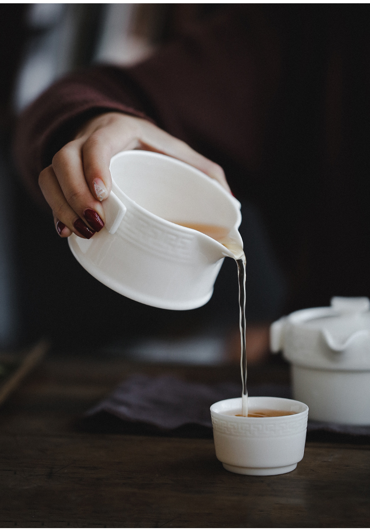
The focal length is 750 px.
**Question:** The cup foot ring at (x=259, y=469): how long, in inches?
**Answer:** 1.7 in

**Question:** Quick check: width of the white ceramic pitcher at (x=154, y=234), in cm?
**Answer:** 9.4 cm

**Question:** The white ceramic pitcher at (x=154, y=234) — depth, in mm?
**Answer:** 462 mm

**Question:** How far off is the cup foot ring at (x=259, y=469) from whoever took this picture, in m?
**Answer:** 0.456 m

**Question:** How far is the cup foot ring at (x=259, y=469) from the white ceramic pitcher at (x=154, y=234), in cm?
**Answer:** 15.7 cm

